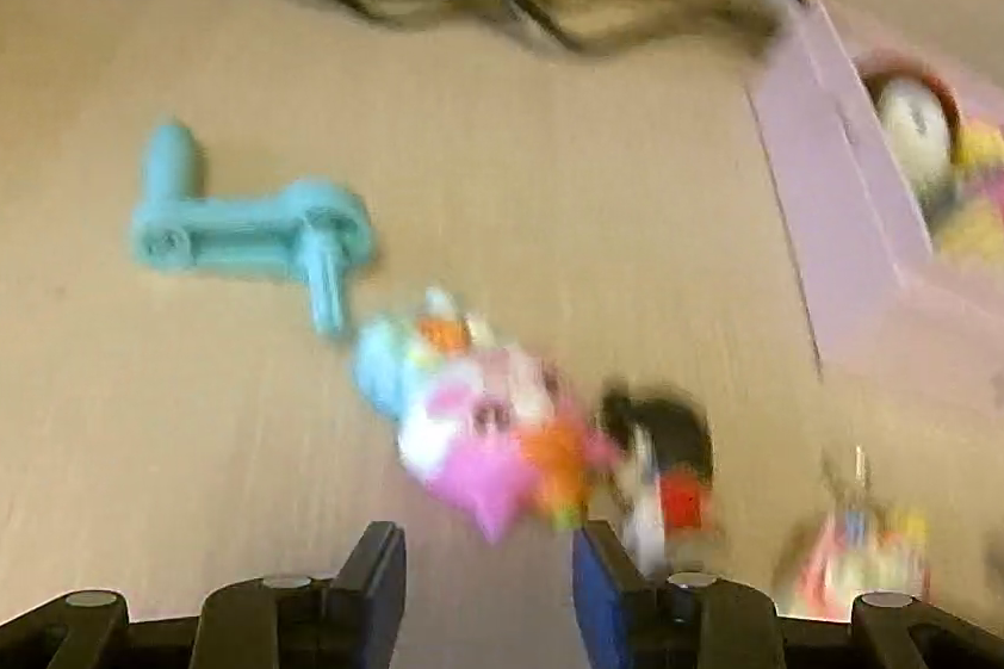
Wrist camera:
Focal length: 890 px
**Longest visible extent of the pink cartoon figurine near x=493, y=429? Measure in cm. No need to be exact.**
Around 7 centimetres.

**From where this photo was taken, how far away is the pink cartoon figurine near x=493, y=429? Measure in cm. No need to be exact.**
Around 21 centimetres.

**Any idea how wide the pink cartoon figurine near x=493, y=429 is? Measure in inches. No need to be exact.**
Around 2 inches.

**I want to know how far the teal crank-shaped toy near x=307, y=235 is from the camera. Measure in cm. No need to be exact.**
Around 25 centimetres.

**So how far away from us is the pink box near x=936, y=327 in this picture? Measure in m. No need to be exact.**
Around 0.30 metres.

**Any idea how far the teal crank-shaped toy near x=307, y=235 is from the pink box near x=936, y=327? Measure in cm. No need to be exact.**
Around 22 centimetres.

